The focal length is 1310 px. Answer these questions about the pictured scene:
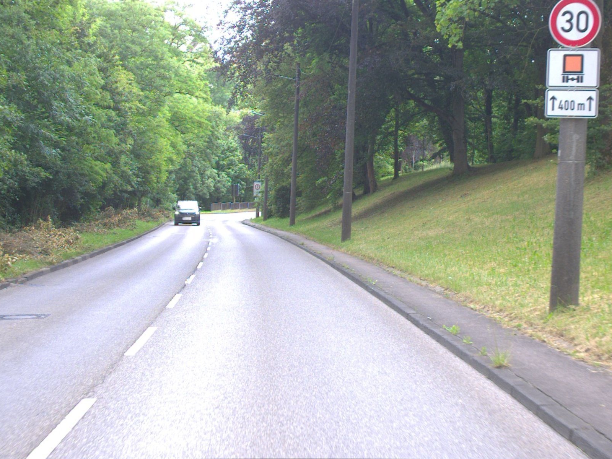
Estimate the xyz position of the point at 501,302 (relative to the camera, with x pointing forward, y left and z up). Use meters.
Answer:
(18.24, -2.72, -1.01)

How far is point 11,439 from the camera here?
8.60 meters

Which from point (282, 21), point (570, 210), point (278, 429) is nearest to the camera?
point (278, 429)

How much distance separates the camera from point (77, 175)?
5170cm

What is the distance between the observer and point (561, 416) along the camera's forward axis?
894 cm

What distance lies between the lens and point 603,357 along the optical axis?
41.3 ft

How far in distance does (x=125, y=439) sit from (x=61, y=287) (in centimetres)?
1640

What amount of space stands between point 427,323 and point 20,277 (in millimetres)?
11613

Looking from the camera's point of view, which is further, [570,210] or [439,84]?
[439,84]

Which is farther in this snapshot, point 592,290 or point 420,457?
point 592,290

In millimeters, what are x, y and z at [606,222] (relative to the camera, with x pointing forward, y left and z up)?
(26266, -6019, 131)

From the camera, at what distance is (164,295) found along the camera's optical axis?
22280 millimetres

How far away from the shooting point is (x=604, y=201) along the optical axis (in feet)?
97.6

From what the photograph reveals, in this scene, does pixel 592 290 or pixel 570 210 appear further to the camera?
pixel 570 210

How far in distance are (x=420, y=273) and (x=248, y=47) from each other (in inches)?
1255

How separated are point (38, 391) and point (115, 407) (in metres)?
1.12

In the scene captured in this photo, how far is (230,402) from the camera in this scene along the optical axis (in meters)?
10.1

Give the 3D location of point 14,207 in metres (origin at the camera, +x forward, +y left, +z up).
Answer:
(46.77, 10.41, 0.76)

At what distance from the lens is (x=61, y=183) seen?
50784 mm

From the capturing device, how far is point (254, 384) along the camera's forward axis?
36.7ft

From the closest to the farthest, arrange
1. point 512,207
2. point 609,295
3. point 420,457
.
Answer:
point 420,457, point 609,295, point 512,207

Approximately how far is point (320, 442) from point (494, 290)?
12.0 metres

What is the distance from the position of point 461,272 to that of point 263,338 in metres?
9.12
